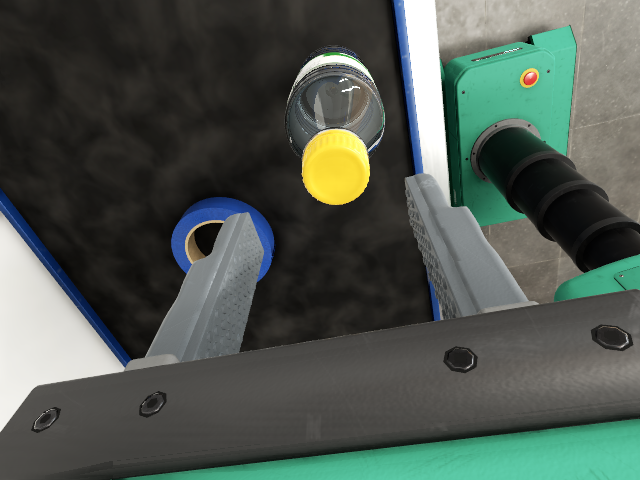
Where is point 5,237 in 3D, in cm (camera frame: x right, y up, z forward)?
(-35.2, 0.3, 43.0)

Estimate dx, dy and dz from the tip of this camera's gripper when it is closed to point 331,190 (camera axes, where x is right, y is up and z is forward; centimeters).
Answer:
(0.1, 1.4, 2.5)

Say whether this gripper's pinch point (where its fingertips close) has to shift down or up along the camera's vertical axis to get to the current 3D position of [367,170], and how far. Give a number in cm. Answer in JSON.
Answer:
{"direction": "up", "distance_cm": 2.2}

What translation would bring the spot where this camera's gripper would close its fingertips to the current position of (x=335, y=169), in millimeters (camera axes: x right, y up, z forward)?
(3, 22, 20)

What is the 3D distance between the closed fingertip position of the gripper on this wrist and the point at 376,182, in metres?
0.268

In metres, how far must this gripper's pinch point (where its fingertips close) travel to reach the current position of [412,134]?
0.251

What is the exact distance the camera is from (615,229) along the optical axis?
0.671 m

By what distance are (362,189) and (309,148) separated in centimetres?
3.1

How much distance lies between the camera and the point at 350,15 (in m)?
0.326

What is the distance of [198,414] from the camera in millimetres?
61

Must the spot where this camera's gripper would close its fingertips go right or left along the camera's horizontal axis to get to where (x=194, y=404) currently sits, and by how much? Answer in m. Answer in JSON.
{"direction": "left", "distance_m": 0.024}

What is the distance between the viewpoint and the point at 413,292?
49.0 cm

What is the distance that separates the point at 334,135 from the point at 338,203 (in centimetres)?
3.1

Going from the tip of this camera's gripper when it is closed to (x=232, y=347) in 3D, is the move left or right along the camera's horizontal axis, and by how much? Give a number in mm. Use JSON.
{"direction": "left", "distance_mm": 29}

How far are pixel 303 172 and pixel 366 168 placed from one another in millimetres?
28

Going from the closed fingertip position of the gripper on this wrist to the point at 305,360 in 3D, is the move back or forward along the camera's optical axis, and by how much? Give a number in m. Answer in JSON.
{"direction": "back", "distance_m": 0.088}

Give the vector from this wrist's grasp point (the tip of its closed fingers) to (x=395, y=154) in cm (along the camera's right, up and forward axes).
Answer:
(7.3, 7.8, 23.9)

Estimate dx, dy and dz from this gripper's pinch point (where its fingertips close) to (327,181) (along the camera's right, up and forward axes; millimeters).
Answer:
(-1, 17, 23)

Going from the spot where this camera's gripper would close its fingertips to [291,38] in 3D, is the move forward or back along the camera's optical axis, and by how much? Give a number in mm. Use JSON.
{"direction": "forward", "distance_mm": 184}

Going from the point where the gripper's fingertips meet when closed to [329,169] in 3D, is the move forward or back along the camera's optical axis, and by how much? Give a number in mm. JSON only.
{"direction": "forward", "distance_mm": 20}
